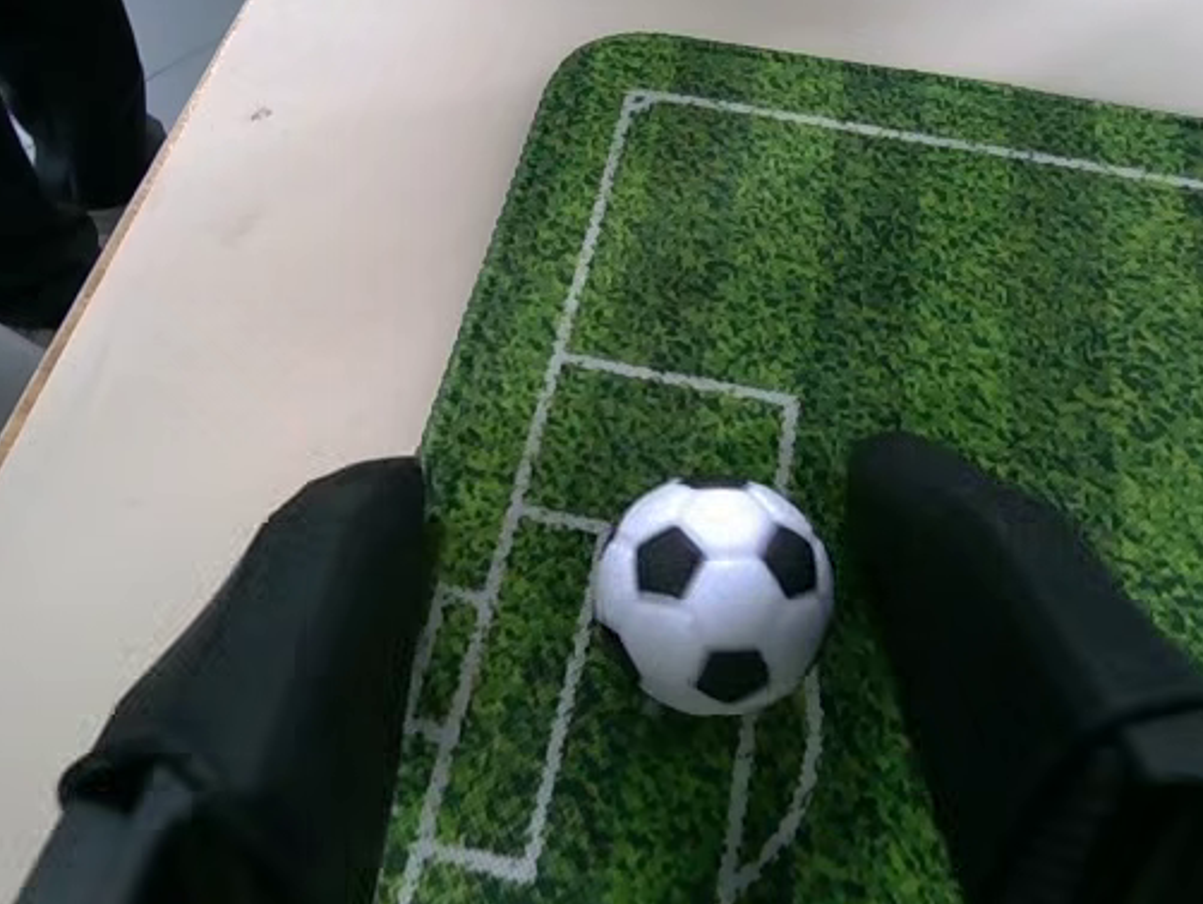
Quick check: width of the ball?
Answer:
23 mm
